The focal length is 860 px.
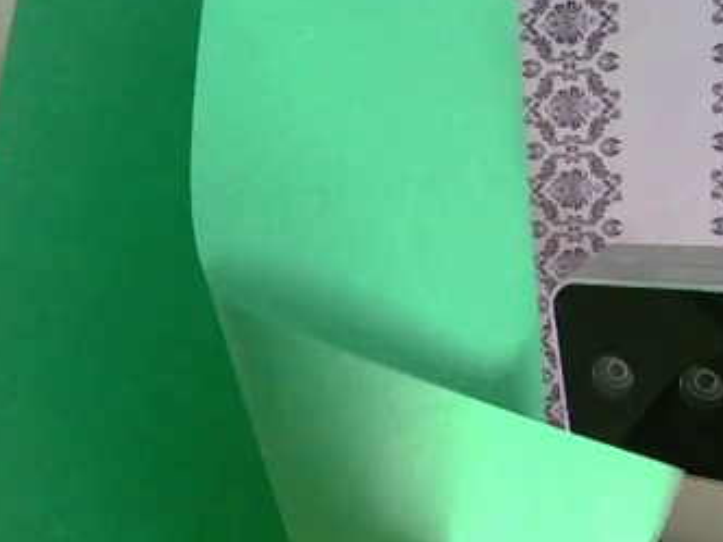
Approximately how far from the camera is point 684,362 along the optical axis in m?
0.160

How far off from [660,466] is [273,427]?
7.9 centimetres

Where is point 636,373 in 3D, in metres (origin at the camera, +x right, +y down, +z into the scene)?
(0.054, 0.020, 0.167)

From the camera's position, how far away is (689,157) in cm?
60.4

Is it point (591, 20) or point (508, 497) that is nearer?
point (508, 497)

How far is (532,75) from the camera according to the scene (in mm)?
632

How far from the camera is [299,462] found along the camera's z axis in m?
0.078

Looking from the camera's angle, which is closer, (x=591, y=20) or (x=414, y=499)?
(x=414, y=499)

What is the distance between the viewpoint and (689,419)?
0.163m

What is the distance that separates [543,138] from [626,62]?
0.078 metres

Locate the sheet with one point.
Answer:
(336, 218)

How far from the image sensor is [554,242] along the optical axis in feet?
2.143

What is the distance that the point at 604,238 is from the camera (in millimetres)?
639

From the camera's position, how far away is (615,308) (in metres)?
0.165

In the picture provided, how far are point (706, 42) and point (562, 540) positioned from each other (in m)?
0.552

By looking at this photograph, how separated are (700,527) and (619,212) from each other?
466 mm

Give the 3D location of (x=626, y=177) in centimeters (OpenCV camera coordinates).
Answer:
(19.3, -6.8, 62.4)
